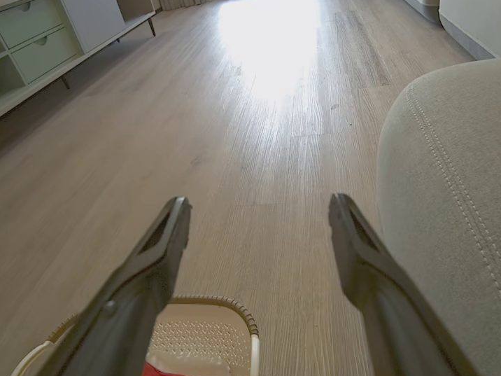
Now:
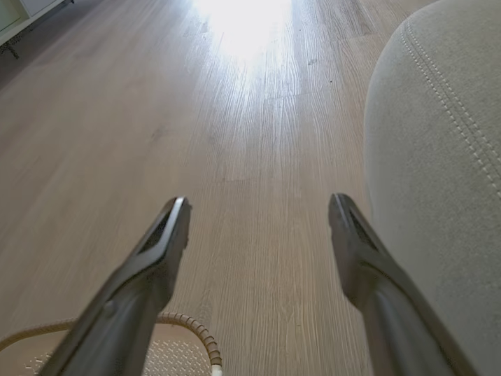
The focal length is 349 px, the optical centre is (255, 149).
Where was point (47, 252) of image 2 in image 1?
[99, 255]
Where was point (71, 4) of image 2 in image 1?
[116, 43]
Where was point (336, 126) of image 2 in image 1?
[354, 164]
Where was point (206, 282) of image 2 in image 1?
[238, 287]
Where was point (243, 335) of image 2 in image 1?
[268, 331]
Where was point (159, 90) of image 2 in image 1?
[197, 124]
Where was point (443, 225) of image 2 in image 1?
[426, 227]
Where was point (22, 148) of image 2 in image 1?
[74, 167]
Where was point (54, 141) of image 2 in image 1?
[104, 162]
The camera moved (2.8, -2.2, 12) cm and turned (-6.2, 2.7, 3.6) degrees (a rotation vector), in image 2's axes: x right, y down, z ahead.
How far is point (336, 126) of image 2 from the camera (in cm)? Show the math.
Same point in image 1: (354, 164)
Lens distortion: small
Without the rotation = (354, 164) rotated by (6.2, -2.7, -3.6) degrees = (336, 121)
Parallax in y = 121 - 126 = -5 px, too small to triangulate
Estimated depth ≈ 78.6 cm
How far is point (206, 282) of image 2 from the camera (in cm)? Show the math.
Same point in image 1: (238, 287)
Lens distortion: small
Without the rotation = (238, 287) rotated by (6.2, -2.7, -3.6) degrees = (230, 247)
Parallax in y = 247 - 282 = -35 px
Pixels from centre = 247 - 149 = 98 px
Depth = (focal length · move down - pixels from centre · move ahead) / parallax = (349 · (-2.2) - 98 · 12) / (-35) = (-767.8 - 1176) / (-35) = -1943.8 / (-35) = 55.5 cm
